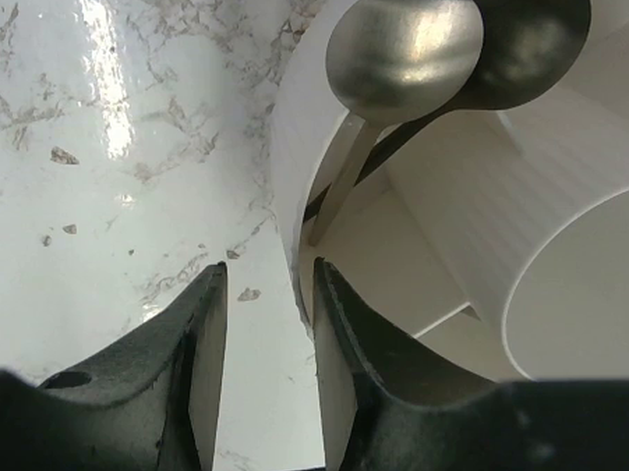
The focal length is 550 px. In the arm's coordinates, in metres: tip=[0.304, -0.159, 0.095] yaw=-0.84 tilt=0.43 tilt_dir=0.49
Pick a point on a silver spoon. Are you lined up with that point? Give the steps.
Silver spoon: pixel (403, 48)
Going straight down, the gripper lands at: (247, 158)
Error right in the image ≈ 0.024 m
Error up in the image ≈ 0.064 m
Image right, in the arm's axes = (cos(yaw), sin(yaw)) = (cos(-0.84), sin(-0.84)) = (0.667, -0.745)
Image up, in the arm's axes = (-sin(yaw), cos(yaw)) = (0.745, 0.667)
Move = error right * image right + error up * image up = 0.024 * (0.667, -0.745) + 0.064 * (0.745, 0.667) = (0.064, 0.025) m
Goal = tip + move = (0.304, -0.159) + (0.064, 0.025) = (0.368, -0.134) m
Length of the move = sqrt(0.064^2 + 0.025^2) = 0.069 m
Lined up (within 0.02 m)? 0.069 >= 0.02, so no
